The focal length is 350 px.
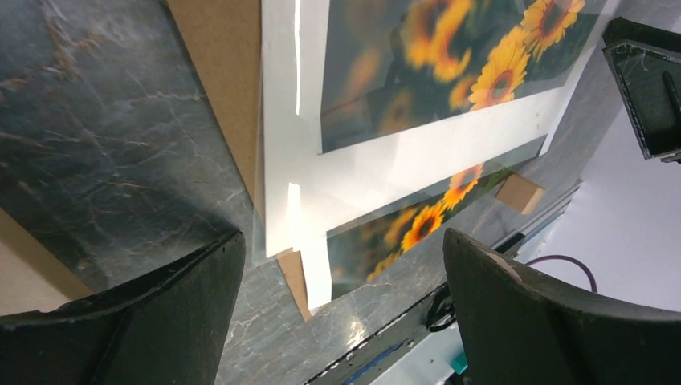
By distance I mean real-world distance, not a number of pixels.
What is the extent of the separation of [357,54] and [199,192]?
7.9 centimetres

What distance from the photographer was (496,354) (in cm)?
9.6

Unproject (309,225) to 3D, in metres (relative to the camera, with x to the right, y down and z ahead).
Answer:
(-0.018, 0.016, 0.174)

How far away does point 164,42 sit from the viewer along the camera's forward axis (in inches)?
3.66

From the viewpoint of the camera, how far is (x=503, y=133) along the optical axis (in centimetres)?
26.8

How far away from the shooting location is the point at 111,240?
114 mm

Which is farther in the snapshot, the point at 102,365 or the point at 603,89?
the point at 603,89

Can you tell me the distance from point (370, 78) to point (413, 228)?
0.141 meters

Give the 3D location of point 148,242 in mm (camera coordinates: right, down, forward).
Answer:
(-71, 18, 123)

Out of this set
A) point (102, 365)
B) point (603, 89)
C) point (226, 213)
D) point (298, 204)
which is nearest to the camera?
point (102, 365)

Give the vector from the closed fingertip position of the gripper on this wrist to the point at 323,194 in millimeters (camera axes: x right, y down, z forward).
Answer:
(-9, -18, 18)

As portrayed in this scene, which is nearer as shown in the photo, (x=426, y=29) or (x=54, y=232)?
(x=54, y=232)

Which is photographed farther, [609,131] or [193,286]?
[609,131]

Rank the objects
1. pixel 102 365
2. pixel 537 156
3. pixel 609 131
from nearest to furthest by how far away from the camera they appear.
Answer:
pixel 102 365 < pixel 537 156 < pixel 609 131

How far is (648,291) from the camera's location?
590mm

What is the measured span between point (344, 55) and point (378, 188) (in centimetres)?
8.4

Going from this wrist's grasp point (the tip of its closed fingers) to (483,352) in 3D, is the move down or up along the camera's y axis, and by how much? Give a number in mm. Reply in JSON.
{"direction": "down", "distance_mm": 30}

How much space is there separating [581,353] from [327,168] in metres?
0.117

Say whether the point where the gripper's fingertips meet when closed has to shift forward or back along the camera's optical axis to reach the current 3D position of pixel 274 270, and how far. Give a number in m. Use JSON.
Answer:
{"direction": "forward", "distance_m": 0.030}

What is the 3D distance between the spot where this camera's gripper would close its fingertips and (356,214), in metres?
0.048

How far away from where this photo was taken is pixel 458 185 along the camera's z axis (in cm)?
26.7

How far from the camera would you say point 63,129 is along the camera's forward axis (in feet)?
0.293

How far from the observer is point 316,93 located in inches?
5.19

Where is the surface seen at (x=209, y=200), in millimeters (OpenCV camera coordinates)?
(-51, 3, 130)

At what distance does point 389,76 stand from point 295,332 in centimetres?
17.2

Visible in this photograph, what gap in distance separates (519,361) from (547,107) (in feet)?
0.906

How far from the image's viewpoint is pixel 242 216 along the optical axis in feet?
0.476
